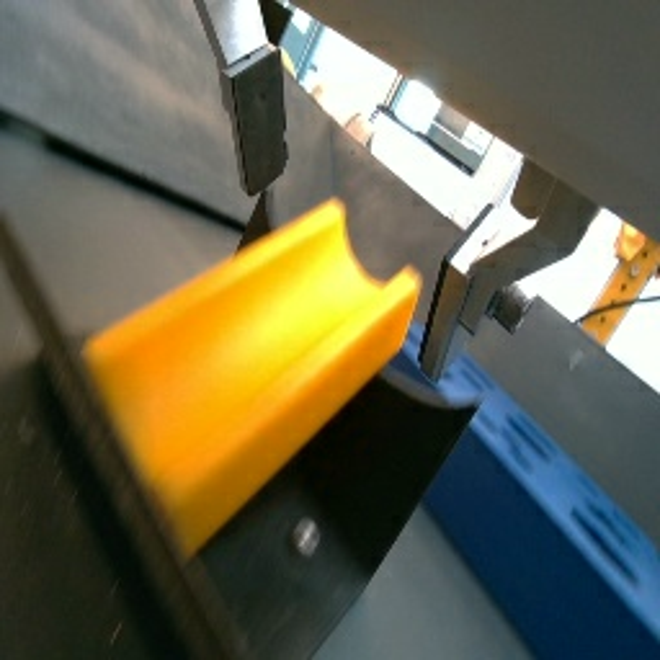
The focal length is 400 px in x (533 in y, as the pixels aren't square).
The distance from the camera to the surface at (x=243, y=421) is 0.106m.
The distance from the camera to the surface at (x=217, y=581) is 0.116m.
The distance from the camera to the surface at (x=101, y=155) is 0.295m.
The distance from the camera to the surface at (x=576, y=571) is 0.201m.
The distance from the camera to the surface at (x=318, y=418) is 0.131m.
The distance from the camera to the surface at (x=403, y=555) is 0.199m.
